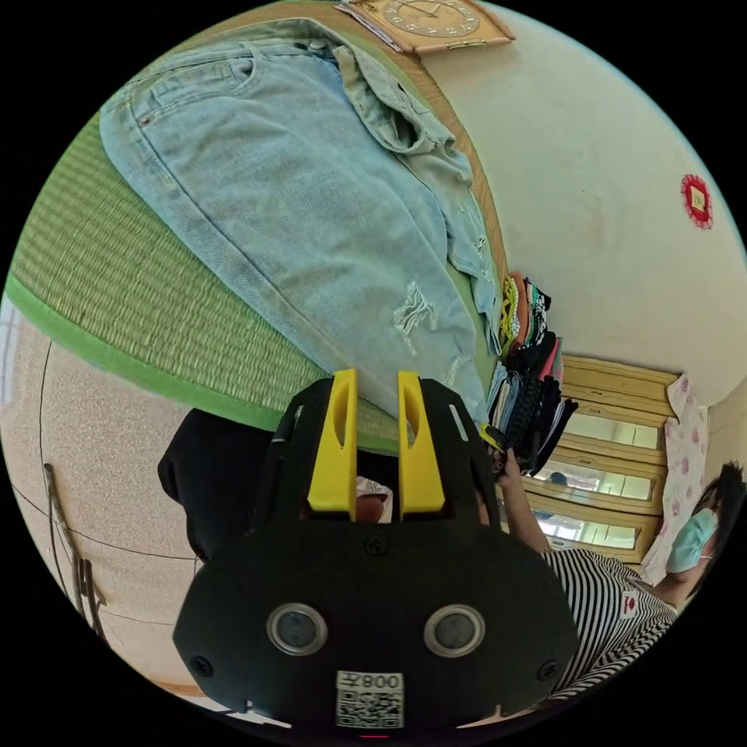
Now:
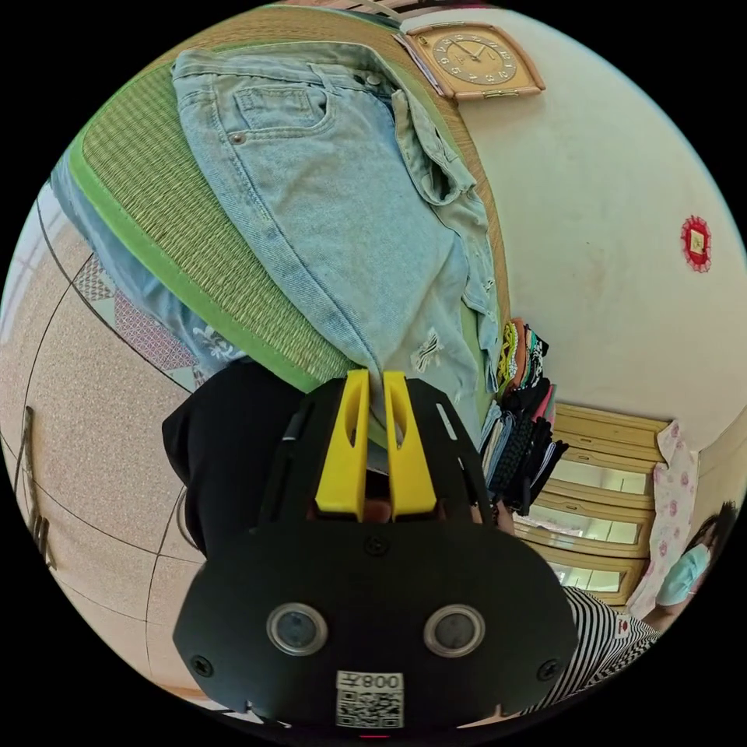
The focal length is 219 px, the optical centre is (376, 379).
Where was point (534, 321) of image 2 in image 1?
[534, 274]
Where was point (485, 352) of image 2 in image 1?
[483, 315]
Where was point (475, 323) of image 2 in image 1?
[468, 287]
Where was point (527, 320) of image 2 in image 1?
[527, 274]
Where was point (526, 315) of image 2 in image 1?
[525, 268]
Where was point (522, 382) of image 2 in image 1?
[526, 340]
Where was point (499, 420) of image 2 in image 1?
[505, 381]
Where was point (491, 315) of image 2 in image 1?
[486, 275]
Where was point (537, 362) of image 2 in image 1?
[540, 318]
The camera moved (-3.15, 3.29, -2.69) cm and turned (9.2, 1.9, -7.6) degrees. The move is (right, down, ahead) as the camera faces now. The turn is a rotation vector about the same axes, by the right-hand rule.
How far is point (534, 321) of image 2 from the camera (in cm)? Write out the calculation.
Same point in image 1: (534, 274)
Lens distortion: too large to triangulate
Depth ≈ 90.5 cm
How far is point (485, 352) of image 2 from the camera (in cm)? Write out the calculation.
Same point in image 1: (483, 315)
Lens distortion: too large to triangulate
Depth ≈ 58.7 cm
